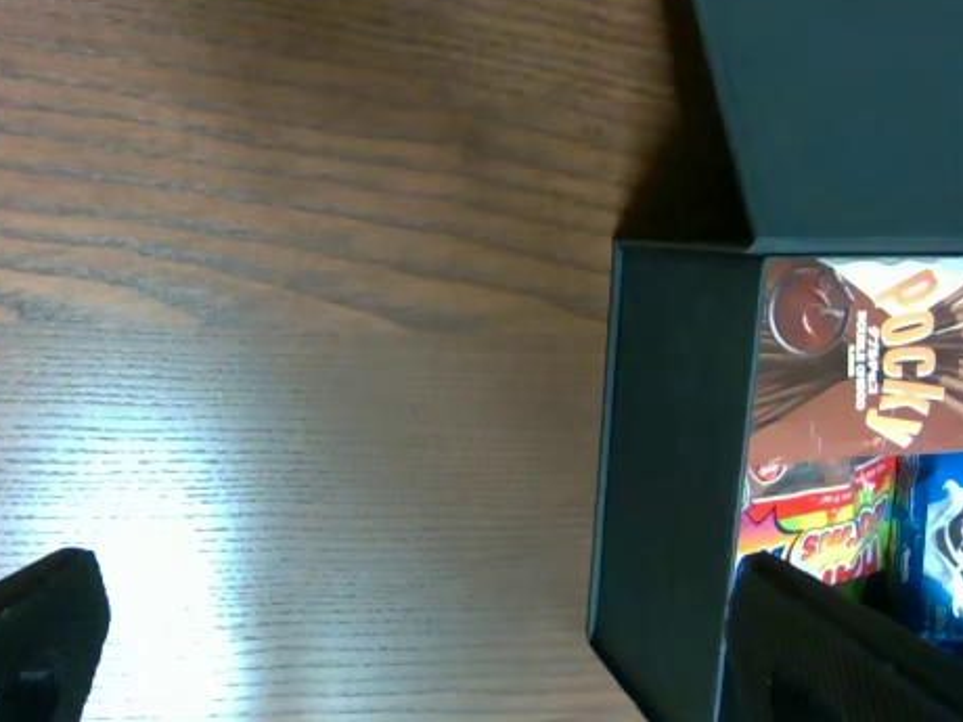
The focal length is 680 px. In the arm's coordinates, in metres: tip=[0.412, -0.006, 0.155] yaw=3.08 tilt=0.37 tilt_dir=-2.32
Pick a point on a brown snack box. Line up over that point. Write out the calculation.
Brown snack box: at (901, 369)
Spot straight below the gripper: (303, 363)
Error right in the picture ≈ 0.207 m
Error up in the picture ≈ 0.002 m
Picture right, in the arm's axes = (cos(yaw), sin(yaw)) = (cos(3.08), sin(3.08)) = (-0.998, 0.062)
Picture up, in the arm's axes = (-sin(yaw), cos(yaw)) = (-0.062, -0.998)
Move = error right × picture right + error up × picture up = 0.207 × (-0.998, 0.062) + 0.002 × (-0.062, -0.998) = (-0.207, 0.011) m
Target = tip + move = (0.412, -0.006) + (-0.207, 0.011) = (0.205, 0.005) m
Length of the move = √((-0.207)² + 0.011²) = 0.207 m
Already lined up (within 0.02 m)? 0.207 ≥ 0.02, so no
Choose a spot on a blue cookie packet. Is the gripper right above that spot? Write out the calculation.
Blue cookie packet: at (957, 488)
Spot straight below the gripper: (303, 363)
Error right in the picture ≈ 0.266 m
Error up in the picture ≈ -0.055 m
Picture right, in the arm's axes = (cos(yaw), sin(yaw)) = (cos(3.08), sin(3.08)) = (-0.998, 0.062)
Picture up, in the arm's axes = (-sin(yaw), cos(yaw)) = (-0.062, -0.998)
Move = error right × picture right + error up × picture up = 0.266 × (-0.998, 0.062) + (-0.055) × (-0.062, -0.998) = (-0.262, 0.071) m
Target = tip + move = (0.412, -0.006) + (-0.262, 0.071) = (0.150, 0.065) m
Length of the move = √((-0.262)² + 0.071²) = 0.271 m
Lined up (within 0.02 m)? 0.271 ≥ 0.02, so no
